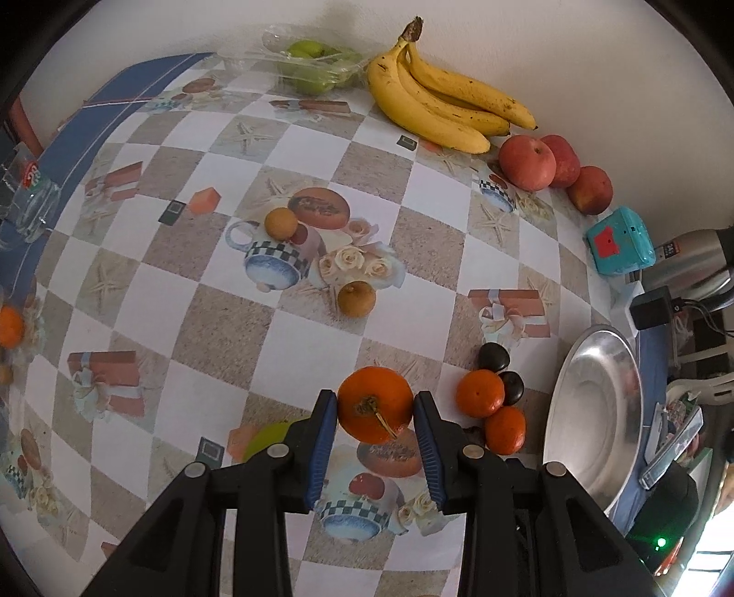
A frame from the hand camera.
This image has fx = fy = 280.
### Estimate the distance between the camera and the surface at (412, 270). No need to be exact. Reply in plain English.
That's 0.23 metres.

### Are the camera and the surface at (409, 418) more than 0.09 metres apart?
Yep.

### The surface at (261, 359) is how far from the camera? No need to be exact. Reply in plain English.
Its depth is about 0.19 metres.

### What depth does the camera see the surface at (592, 322) at? No need to be exact. Reply in plain English.
Around 0.28 metres.

### Which one is closer to the lens, the surface at (534, 308) or the surface at (423, 399), in this image? Reply in plain English.
Closer: the surface at (423, 399)

### I'd like the distance from the camera to the surface at (523, 176). No need to be exact. Reply in plain English.
Roughly 0.26 metres.

### Please determine how far apart the surface at (423, 399) and the surface at (523, 176) are. No need to be exact. Reply in plain English.
Straight line: 0.30 metres.

### If you stretched a string from the surface at (592, 322) straight to the surface at (409, 418), how long would it be? No need to be exact. Reply in plain English.
roughly 0.31 metres

